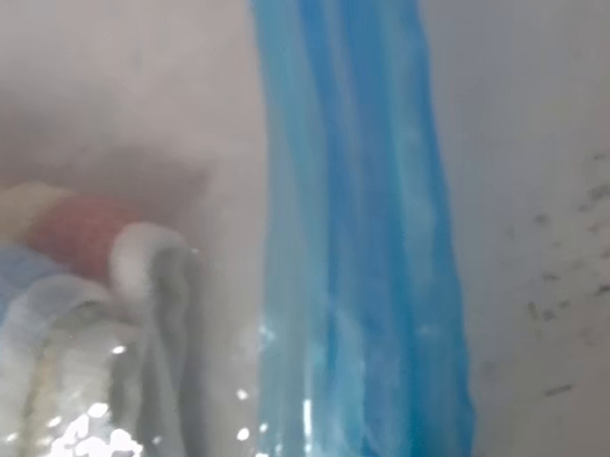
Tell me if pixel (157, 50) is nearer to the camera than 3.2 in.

no

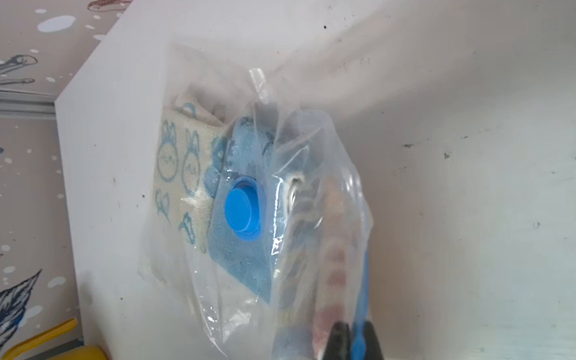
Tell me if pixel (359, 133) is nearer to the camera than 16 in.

yes

